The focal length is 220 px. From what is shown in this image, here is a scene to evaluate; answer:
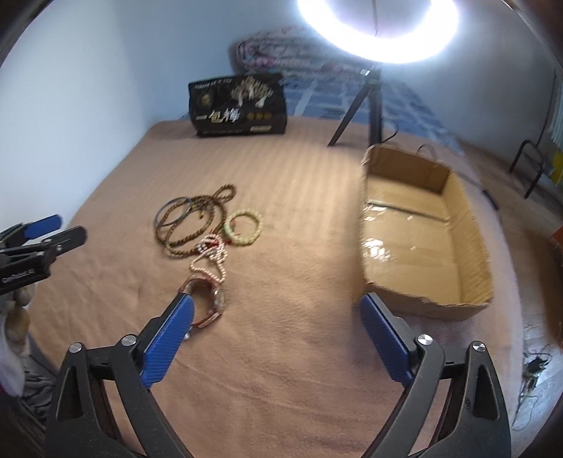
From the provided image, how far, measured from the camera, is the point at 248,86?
15.78 inches

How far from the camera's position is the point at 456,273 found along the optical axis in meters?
0.219

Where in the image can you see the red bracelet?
(208,299)

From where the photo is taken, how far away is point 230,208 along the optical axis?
335 mm

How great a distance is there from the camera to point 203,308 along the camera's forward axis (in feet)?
0.777

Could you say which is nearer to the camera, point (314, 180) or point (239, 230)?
point (239, 230)

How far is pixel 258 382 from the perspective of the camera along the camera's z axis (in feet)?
0.602

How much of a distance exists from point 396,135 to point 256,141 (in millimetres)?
360

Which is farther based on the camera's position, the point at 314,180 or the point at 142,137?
the point at 142,137

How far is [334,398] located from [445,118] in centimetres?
188.5

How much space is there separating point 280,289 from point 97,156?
0.600m

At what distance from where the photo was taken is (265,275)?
25.9 centimetres

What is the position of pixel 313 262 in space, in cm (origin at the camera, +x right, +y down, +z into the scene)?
(4.5, 3.5, 26.5)

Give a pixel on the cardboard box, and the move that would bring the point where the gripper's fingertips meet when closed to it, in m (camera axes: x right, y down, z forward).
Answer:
(422, 229), offset (0.218, -0.043, 0.144)

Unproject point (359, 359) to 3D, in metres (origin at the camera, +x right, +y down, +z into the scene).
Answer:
(0.086, 0.131, 0.188)

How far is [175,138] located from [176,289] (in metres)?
0.460

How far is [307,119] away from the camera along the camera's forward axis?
51.6cm

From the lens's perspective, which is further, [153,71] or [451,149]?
[153,71]

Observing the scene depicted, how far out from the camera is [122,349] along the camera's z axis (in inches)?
2.26
